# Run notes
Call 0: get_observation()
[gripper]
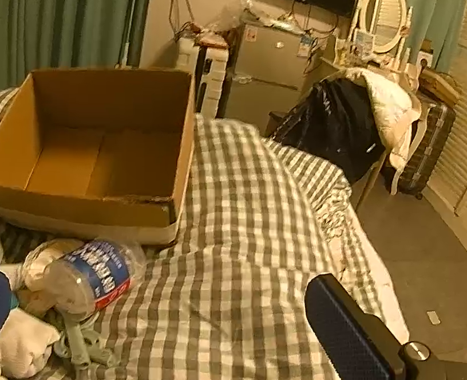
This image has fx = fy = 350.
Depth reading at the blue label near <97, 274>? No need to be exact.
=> Roughly 281 mm from the viewpoint.
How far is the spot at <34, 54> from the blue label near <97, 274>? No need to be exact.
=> 2215 mm or so.
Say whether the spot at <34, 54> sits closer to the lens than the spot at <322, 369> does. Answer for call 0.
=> no
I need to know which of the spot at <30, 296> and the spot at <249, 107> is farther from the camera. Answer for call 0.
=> The spot at <249, 107>, it's more distant.
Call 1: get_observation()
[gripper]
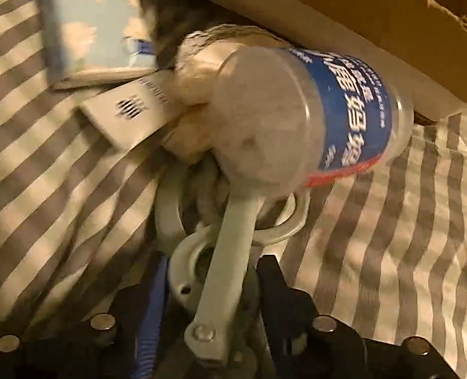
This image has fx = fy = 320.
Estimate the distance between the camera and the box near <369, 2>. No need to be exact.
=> It's about 112 mm away.
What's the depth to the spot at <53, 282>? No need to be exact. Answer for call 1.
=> Somewhere near 108 mm.
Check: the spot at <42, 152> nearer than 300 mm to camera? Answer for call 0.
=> no
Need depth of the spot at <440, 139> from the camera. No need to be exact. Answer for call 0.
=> It's about 2106 mm away.
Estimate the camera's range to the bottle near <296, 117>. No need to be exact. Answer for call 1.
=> That's 106 mm.
